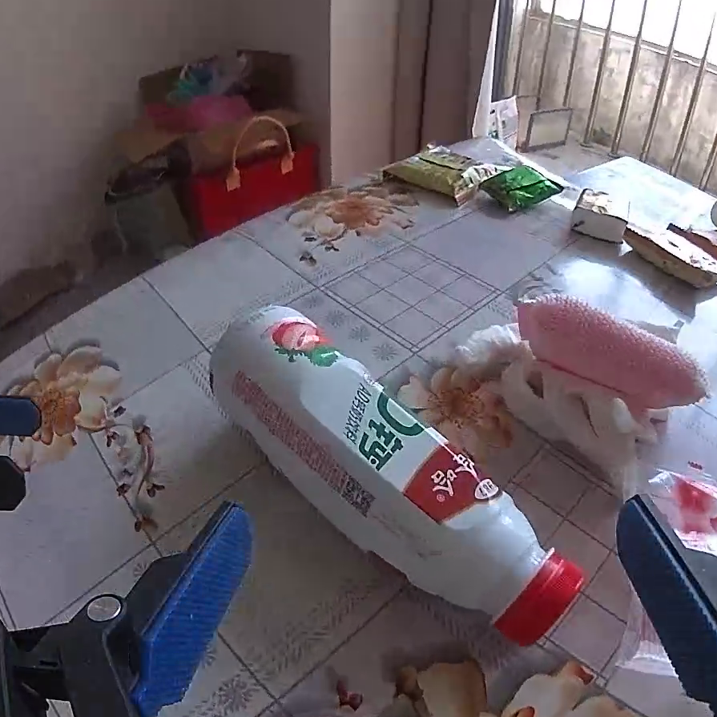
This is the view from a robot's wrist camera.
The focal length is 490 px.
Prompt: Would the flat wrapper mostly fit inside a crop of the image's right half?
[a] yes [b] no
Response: a

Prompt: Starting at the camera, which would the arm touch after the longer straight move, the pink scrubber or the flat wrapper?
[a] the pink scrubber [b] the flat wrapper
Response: b

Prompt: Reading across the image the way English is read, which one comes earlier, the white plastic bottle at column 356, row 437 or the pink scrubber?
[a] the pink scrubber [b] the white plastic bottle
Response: b

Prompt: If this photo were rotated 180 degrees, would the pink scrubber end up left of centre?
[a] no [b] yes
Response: b

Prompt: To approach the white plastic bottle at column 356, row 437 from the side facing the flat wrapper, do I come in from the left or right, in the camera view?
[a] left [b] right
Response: b

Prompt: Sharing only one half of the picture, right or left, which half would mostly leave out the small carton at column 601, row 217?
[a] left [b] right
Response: a

